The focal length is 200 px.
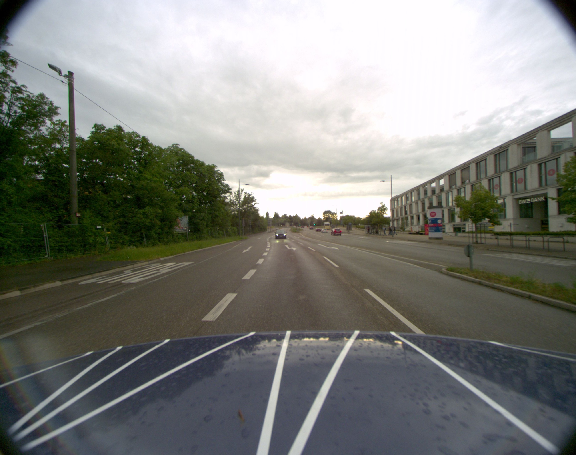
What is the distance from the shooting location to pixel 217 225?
1398 inches

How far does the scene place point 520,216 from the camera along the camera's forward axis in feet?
107

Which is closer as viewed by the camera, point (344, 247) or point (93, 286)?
point (93, 286)

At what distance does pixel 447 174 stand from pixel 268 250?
5325 cm

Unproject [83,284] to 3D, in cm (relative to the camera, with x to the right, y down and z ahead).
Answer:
(-741, 197, 729)

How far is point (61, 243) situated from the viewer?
38.3 feet

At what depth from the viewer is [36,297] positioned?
5.92 metres

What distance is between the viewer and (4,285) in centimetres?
641

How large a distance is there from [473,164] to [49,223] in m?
58.8

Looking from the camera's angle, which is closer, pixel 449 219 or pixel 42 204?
pixel 42 204

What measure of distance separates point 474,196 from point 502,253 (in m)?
6.03

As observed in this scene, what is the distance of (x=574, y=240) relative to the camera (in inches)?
664

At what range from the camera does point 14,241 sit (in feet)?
31.2

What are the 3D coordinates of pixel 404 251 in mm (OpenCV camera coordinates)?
(8425, 1575, 14768)

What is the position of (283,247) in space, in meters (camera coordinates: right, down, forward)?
(-0.51, 1.54, 17.69)

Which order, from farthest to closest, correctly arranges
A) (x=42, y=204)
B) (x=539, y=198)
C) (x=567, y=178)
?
(x=539, y=198) > (x=42, y=204) > (x=567, y=178)

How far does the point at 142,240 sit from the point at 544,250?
1193 inches

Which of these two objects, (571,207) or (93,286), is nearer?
(93,286)

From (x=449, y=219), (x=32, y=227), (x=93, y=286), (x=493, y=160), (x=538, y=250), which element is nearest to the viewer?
(x=93, y=286)

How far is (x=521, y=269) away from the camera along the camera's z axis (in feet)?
28.3

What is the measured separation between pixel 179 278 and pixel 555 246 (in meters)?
26.2

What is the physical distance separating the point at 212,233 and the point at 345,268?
29.0 metres

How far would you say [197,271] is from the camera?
8832 mm
